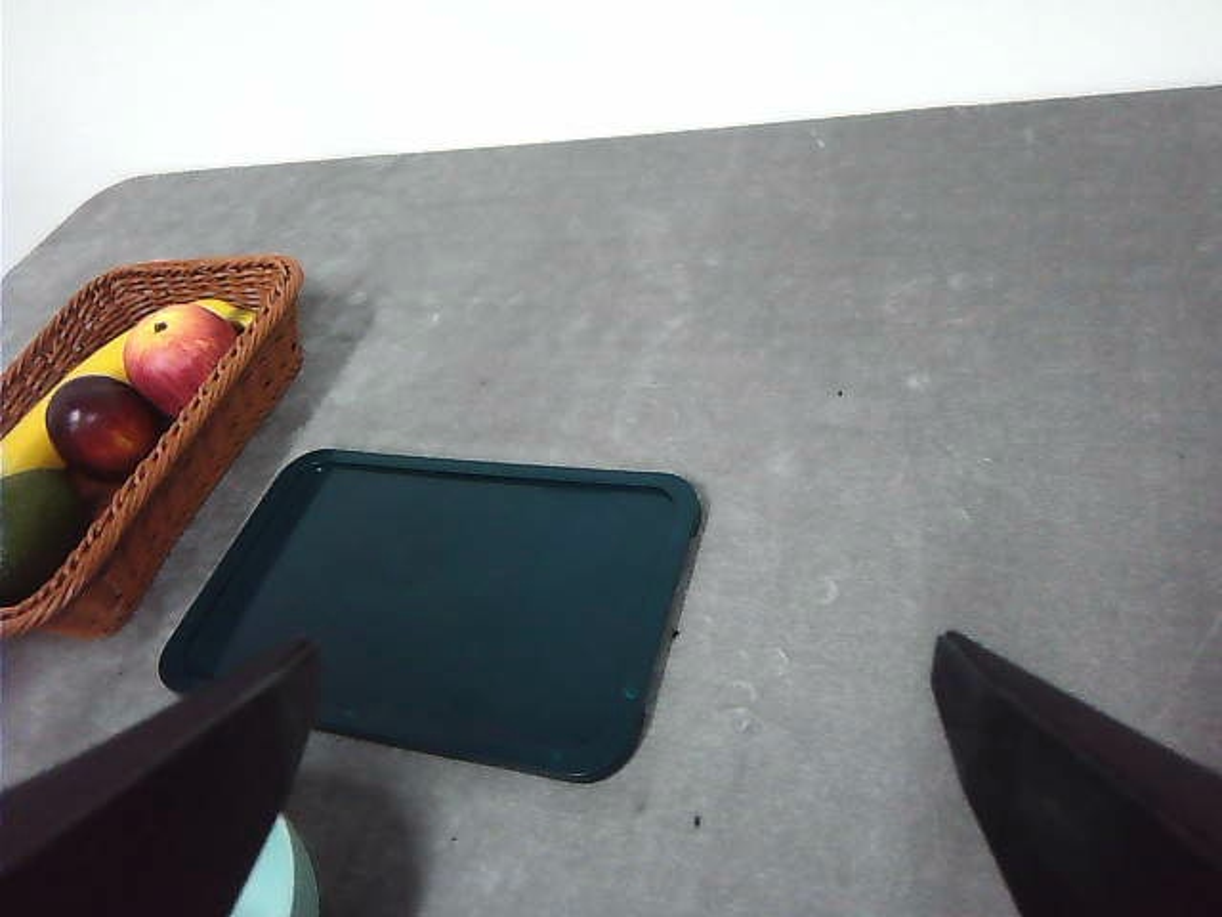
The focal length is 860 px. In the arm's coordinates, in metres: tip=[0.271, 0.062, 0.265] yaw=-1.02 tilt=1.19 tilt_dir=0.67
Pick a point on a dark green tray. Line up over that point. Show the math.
Dark green tray: pixel (485, 602)
Going straight down, the gripper lands: below the image
Offset right in the image: about -0.139 m
Offset up in the image: about 0.191 m
Image right, in the arm's axes = (cos(yaw), sin(yaw)) = (cos(-1.02), sin(-1.02)) = (0.523, -0.852)
Image up, in the arm's axes = (-sin(yaw), cos(yaw)) = (0.852, 0.523)
Move = offset right * image right + offset up * image up = -0.139 * (0.523, -0.852) + 0.191 * (0.852, 0.523) = (0.090, 0.218) m
Goal = tip + move = (0.271, 0.062) + (0.090, 0.218) = (0.361, 0.280) m
Distance to move = sqrt(0.090^2 + 0.218^2) = 0.236 m
Lined up already (within 0.02 m)? 0.236 >= 0.02, so no
